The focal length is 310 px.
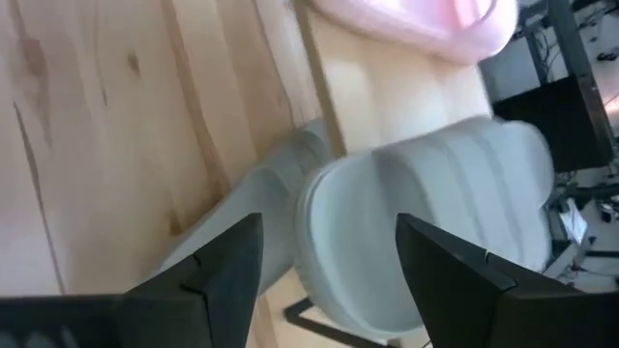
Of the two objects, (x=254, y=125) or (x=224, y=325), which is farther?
(x=254, y=125)

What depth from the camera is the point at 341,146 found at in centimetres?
19.0

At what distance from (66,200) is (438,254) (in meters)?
0.258

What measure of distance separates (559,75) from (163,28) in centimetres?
283.8

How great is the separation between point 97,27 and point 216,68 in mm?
102

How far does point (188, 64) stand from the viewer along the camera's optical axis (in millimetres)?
301

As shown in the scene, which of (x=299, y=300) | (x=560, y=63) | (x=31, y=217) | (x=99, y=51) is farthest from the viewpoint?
(x=560, y=63)

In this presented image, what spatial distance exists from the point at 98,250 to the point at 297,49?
29.0 centimetres

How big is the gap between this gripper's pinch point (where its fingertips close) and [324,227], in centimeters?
3.0

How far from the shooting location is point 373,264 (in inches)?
5.96

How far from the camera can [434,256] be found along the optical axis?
0.080m

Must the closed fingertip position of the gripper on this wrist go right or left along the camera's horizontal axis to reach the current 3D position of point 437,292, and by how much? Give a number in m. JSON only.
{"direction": "right", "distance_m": 0.022}

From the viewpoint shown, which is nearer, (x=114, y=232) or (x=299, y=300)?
(x=114, y=232)

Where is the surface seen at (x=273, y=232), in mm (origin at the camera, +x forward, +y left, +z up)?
(271, 30, -52)

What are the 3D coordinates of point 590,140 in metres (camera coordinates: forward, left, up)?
(1.873, -1.690, 0.185)

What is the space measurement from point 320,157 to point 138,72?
0.177 meters

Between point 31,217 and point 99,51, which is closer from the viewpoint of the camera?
point 31,217

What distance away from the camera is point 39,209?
219 millimetres

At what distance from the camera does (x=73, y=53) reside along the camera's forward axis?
250 millimetres

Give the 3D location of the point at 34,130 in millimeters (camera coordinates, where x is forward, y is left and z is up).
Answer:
(227, 199, 29)

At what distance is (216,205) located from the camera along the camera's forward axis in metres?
0.286

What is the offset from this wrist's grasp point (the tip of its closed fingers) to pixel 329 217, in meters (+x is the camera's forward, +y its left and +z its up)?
(0.031, 0.001, -0.002)

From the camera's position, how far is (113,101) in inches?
10.21

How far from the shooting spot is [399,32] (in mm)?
217

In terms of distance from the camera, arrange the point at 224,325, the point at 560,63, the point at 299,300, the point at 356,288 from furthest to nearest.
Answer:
the point at 560,63 → the point at 299,300 → the point at 356,288 → the point at 224,325

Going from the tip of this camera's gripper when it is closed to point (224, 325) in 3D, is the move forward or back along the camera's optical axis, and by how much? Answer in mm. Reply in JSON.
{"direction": "back", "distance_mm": 39}

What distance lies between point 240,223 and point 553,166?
2539 millimetres
